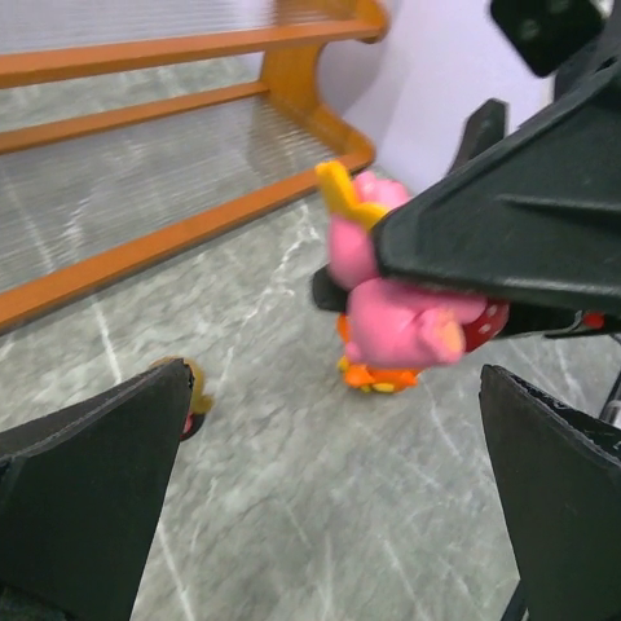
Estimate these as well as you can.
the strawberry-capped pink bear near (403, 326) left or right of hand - Right
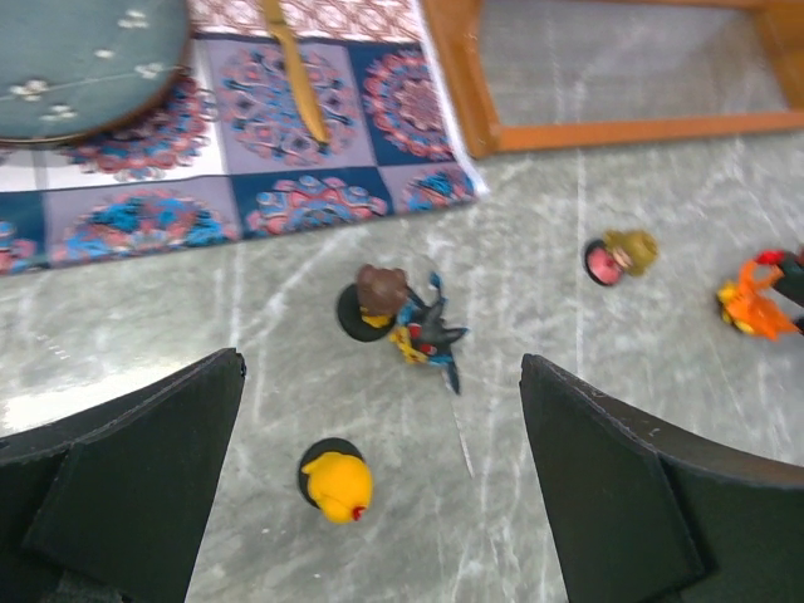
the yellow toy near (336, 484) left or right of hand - Left
